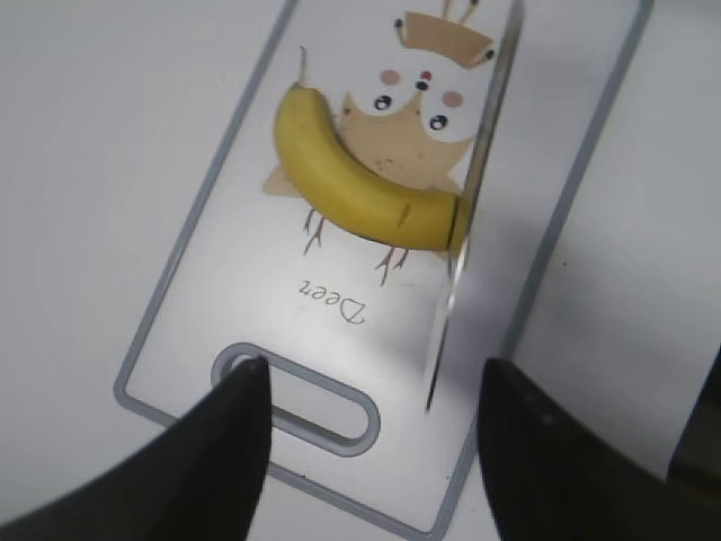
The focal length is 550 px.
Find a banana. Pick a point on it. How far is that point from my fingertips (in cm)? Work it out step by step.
Where the fingertips would meet: pixel (374, 403), depth: about 12.0 cm
Banana: pixel (381, 211), depth: about 31.8 cm
Ahead = object depth - fingertip depth = 31.8 - 12.0 = 19.8 cm
Right of the fingertips: about 0.8 cm
Down from the fingertips: about -5.7 cm
Total distance = sqrt(ahead^2 + right^2 + down^2) = sqrt(19.8^2 + 0.8^2 + (-5.7)^2) = 20.6 cm
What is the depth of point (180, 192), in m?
0.367
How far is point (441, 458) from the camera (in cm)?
33.1
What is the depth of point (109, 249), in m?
0.370
